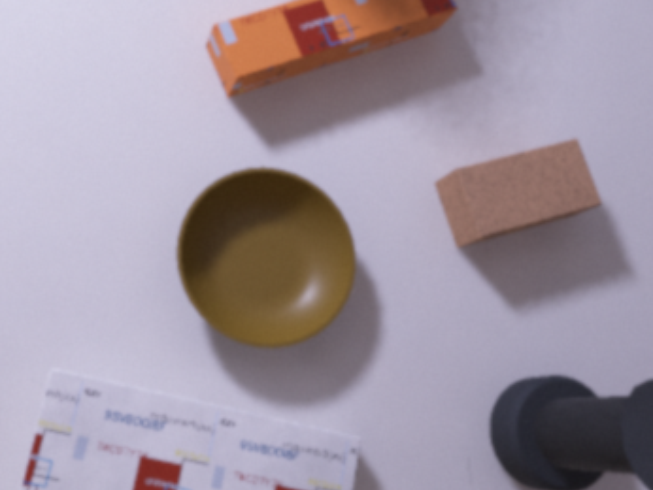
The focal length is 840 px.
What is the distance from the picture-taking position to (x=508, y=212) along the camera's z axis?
62.1 cm

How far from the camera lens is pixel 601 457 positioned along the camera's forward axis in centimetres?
53.3

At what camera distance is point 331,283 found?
1.950ft

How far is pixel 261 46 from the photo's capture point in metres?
0.592

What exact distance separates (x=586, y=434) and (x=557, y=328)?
0.423ft

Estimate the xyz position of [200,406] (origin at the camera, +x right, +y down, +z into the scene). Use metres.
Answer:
(-0.082, 0.105, 0.542)

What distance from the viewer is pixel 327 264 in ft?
1.969

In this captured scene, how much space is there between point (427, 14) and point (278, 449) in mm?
336

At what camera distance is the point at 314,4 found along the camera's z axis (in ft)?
2.006

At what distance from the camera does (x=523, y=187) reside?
0.629 m

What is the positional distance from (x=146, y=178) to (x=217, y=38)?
11.2 cm

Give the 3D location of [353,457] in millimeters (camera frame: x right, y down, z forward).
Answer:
(17, 140, 565)

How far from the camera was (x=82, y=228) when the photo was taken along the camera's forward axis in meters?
0.565
